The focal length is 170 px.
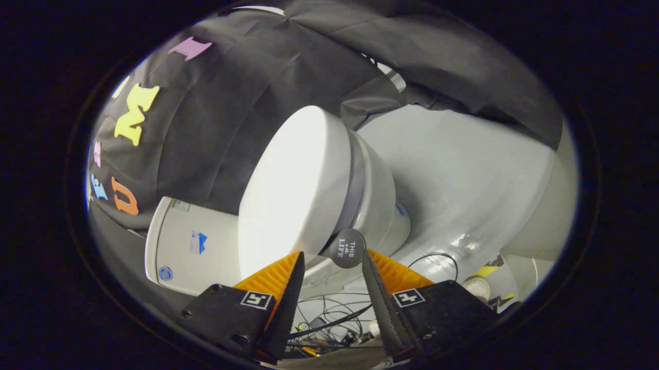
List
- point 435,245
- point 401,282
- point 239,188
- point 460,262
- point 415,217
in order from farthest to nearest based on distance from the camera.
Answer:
1. point 239,188
2. point 415,217
3. point 435,245
4. point 460,262
5. point 401,282

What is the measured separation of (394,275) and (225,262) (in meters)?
0.481

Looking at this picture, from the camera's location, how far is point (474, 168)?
1.178 ft

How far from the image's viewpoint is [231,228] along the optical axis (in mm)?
464

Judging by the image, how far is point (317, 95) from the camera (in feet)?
2.571

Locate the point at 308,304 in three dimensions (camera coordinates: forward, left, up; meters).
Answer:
(0.550, 0.116, -0.601)

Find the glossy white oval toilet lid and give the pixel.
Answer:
(291, 185)

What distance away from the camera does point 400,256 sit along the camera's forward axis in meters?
0.431

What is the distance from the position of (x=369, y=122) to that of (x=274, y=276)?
89.5cm

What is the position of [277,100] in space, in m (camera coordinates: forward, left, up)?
(0.746, 0.309, 0.540)

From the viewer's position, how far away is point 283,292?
0.073 metres

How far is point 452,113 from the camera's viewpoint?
0.461 metres

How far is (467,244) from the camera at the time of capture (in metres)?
0.300

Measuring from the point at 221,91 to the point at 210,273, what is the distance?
36.03 inches

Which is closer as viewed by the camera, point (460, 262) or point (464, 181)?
point (460, 262)

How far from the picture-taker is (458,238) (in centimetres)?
32.8

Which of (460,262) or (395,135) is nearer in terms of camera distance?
(460,262)

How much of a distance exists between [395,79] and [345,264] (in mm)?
1175
